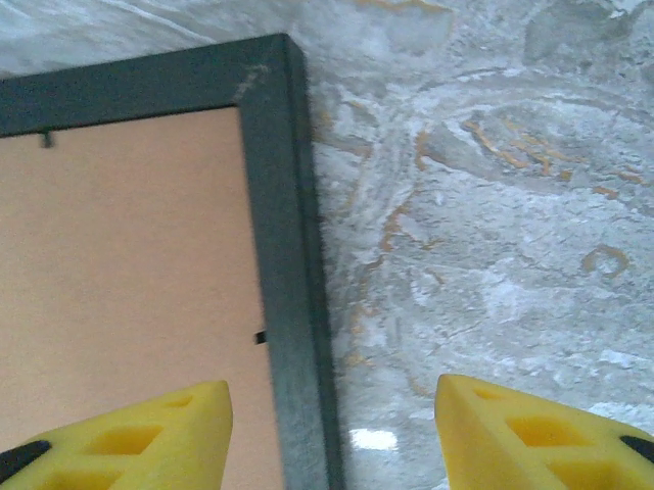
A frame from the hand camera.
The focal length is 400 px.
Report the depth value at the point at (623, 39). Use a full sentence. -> The point at (623, 39) sits 126 mm from the camera.
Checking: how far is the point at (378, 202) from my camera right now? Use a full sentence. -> The point at (378, 202) lies at roughly 149 mm from the camera.
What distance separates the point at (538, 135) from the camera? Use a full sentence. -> The distance between the lens and the point at (538, 135) is 135 mm.
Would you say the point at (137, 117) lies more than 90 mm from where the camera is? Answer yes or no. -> yes
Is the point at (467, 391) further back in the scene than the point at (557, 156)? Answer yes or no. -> no
